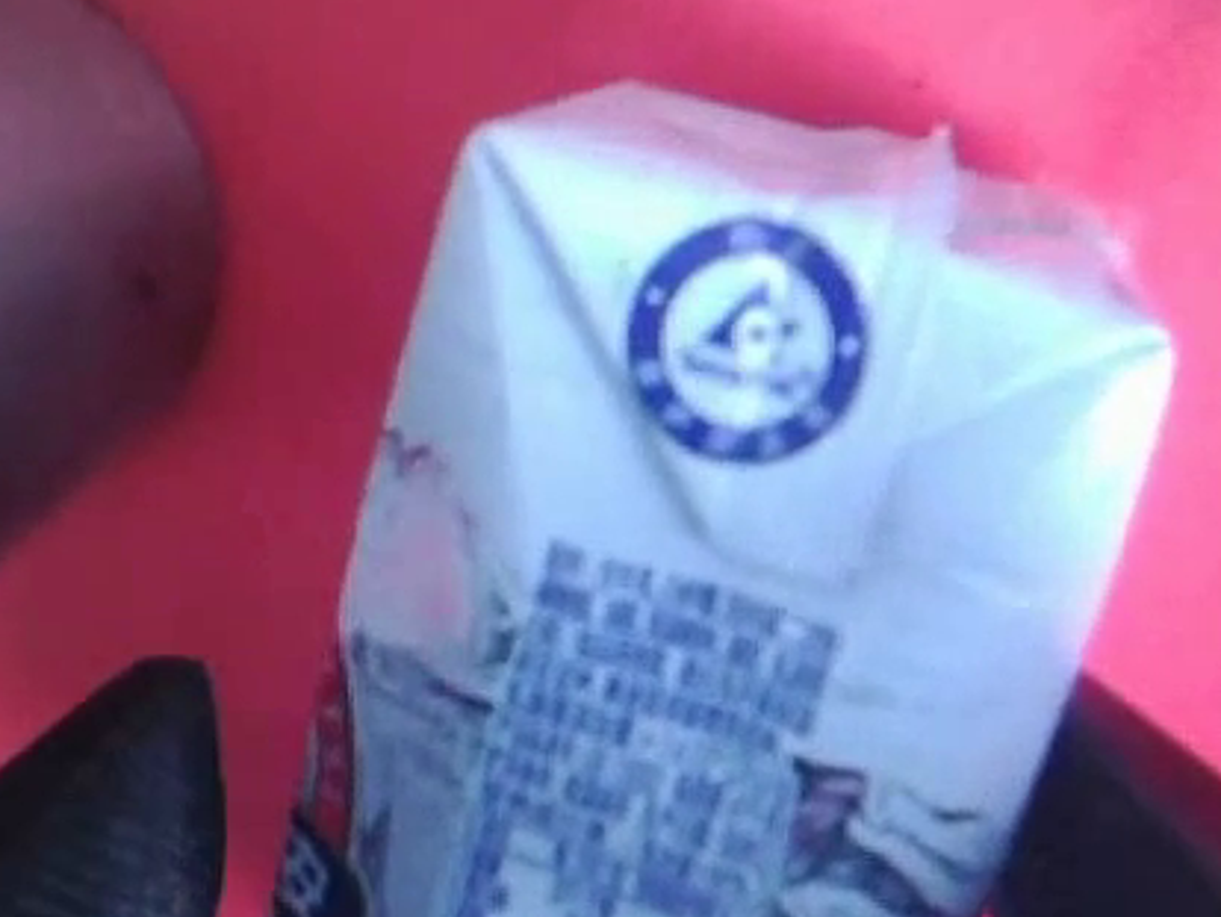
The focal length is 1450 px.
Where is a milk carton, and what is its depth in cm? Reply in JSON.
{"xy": [777, 411], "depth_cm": 8.6}
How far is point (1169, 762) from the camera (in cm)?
9.8
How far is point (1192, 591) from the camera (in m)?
0.131
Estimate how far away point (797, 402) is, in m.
0.086
